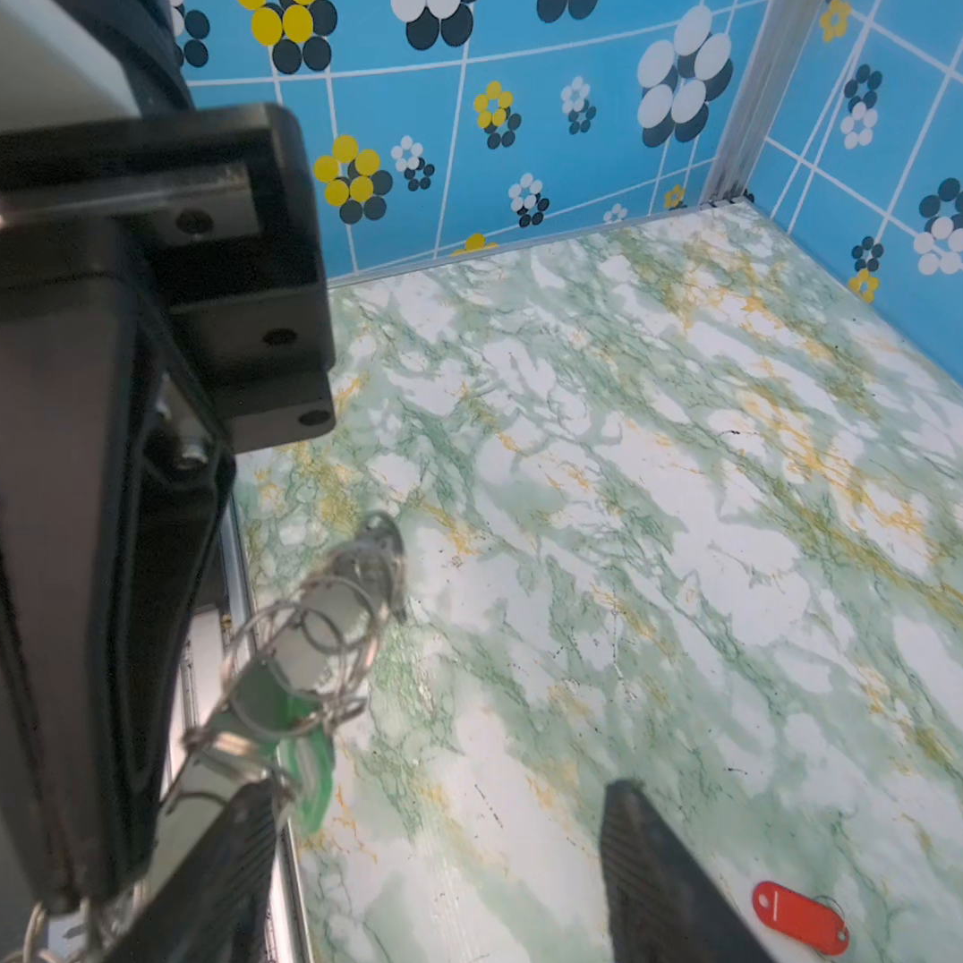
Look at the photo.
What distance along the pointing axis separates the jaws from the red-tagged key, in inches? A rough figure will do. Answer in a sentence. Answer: For the fingertips to be even with the red-tagged key, the arm must advance 5 inches.
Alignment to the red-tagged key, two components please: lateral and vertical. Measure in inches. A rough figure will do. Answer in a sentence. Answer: Lining up the fingers on the red-tagged key means moving them 8 inches right and 11 inches down.
